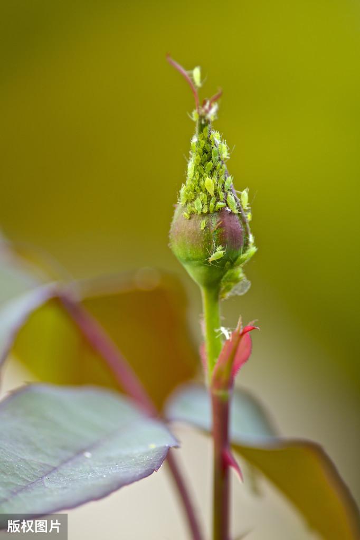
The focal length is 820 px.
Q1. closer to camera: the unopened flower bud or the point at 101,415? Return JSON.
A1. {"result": "unopened flower bud"}

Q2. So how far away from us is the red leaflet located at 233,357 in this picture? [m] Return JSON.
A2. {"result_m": 0.110}

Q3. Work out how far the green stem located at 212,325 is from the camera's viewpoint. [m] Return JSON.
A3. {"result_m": 0.109}

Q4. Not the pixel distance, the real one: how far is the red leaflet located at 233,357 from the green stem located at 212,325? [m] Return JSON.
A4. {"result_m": 0.005}

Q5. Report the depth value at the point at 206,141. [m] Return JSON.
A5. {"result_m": 0.099}

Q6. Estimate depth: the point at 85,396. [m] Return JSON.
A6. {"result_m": 0.138}

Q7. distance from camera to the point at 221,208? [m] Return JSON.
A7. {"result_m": 0.101}

